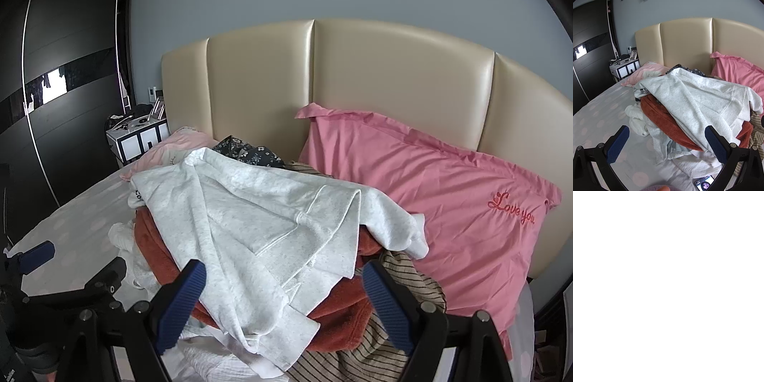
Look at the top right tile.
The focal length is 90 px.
* **depth margin the cream headboard at (689, 43) over the rust-red fleece garment at (661, 117) (mm):** 243
* **range the cream headboard at (689, 43) to the paler pillow at (646, 71) (mm):** 441
* **sensor-to-spot at pixel (625, 116) distance (mm):** 526
* **3D dist the rust-red fleece garment at (661, 117) to the nightstand at (624, 68) (mm):** 1006
* **sensor-to-pale grey sweatshirt at (697, 99) distance (mm):** 317
* **depth reading for the paler pillow at (646, 71) (mm):** 791
* **further back: the dotted sheet at (593, 117) or the nightstand at (624, 68):** nightstand
* **depth at the spot at pixel (688, 27) (mm):** 512
